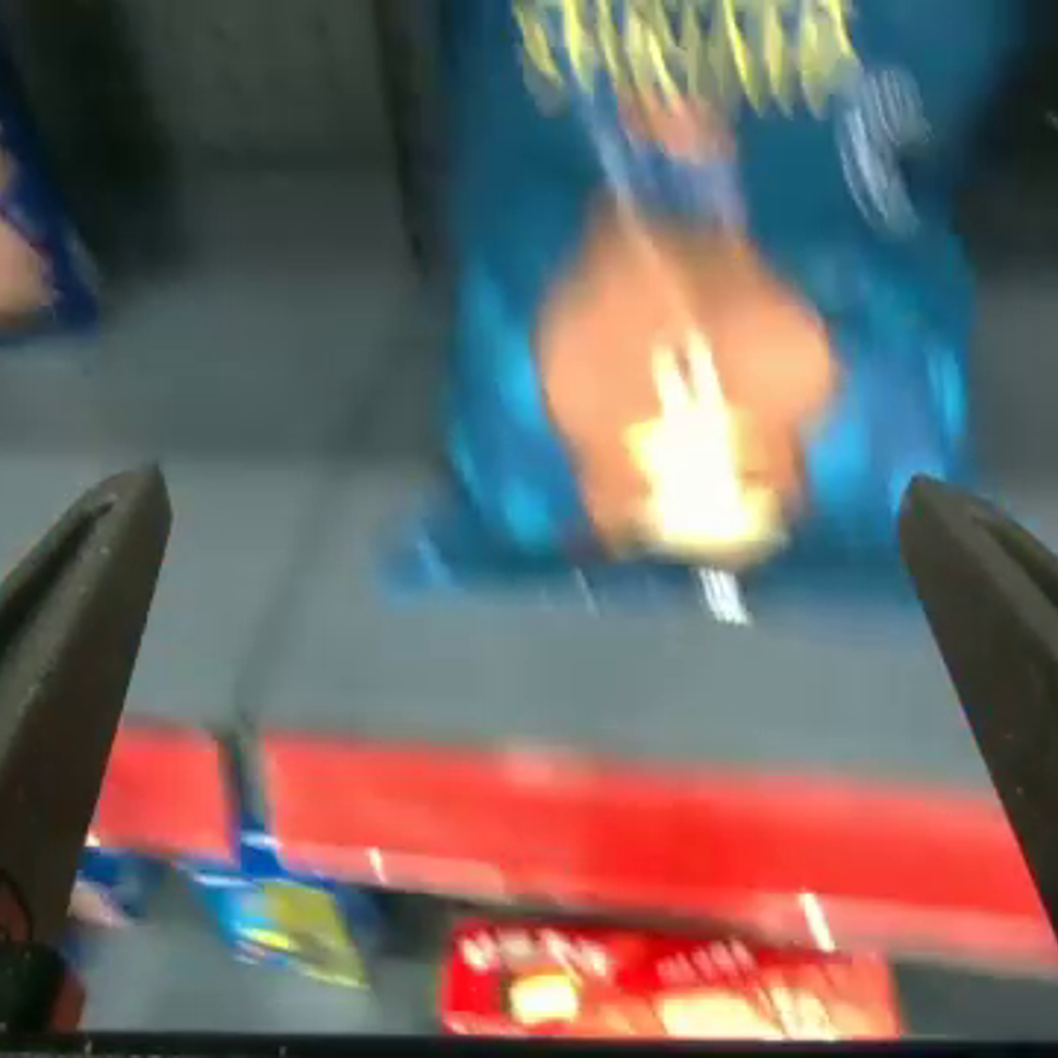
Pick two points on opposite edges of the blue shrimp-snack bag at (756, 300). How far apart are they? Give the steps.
Real size: about 15.2 cm
Edge pixels: (456, 279), (969, 315)
Size in pixels = sqrt((969 - 456)^2 + (315 - 279)^2) = 514 px
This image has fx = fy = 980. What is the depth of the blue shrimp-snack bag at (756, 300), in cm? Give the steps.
Depth = focal length * real size / size in pixels = 980 * 15.2 / 514 = 29.0 cm
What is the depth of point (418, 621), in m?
0.322
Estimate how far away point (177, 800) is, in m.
0.306
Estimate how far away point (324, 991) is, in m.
0.621
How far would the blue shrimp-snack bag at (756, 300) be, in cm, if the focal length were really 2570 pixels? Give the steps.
Depth = focal length * real size / size in pixels = 2570 * 15.2 / 514 = 76.0 cm
